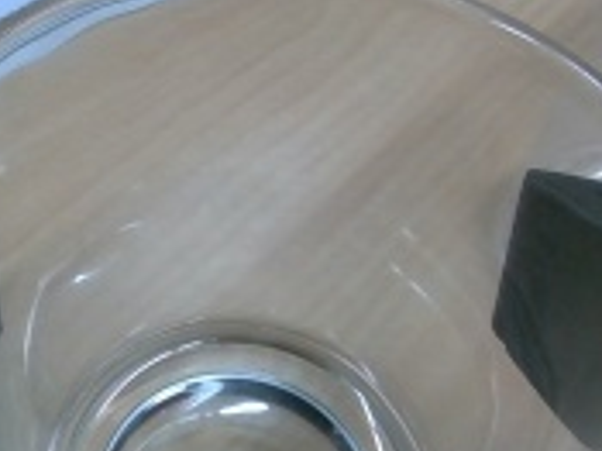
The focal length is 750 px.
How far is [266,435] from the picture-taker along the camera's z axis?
132 millimetres

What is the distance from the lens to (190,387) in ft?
0.442

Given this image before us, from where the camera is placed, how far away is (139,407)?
0.130 metres

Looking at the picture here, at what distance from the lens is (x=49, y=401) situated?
11.9 centimetres

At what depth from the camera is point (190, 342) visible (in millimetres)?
139

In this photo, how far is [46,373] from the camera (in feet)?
0.393

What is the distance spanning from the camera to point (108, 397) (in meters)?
0.128
